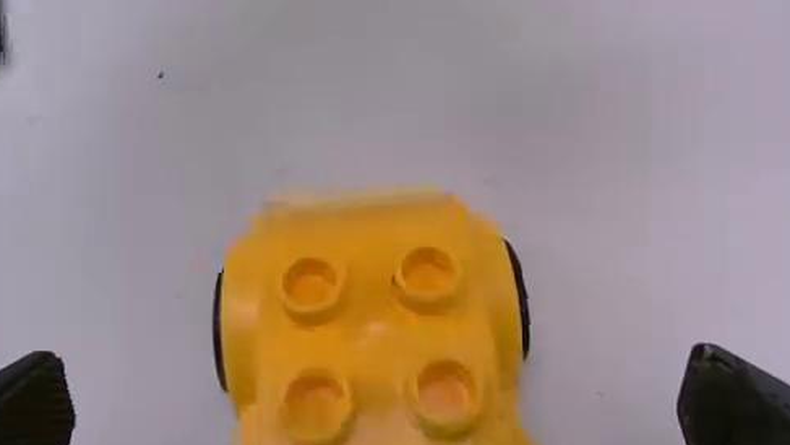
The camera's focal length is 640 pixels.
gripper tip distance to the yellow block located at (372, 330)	1.2 centimeters.
